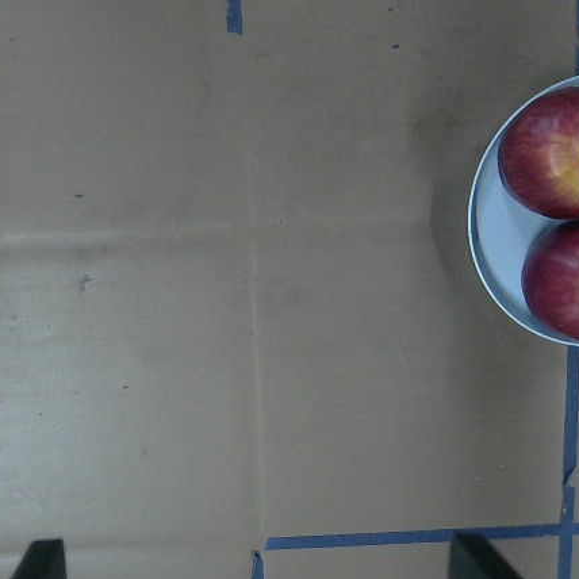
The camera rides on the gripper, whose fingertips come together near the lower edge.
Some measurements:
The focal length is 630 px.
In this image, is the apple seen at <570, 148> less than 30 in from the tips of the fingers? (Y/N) Y
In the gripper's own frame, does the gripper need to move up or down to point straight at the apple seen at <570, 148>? up
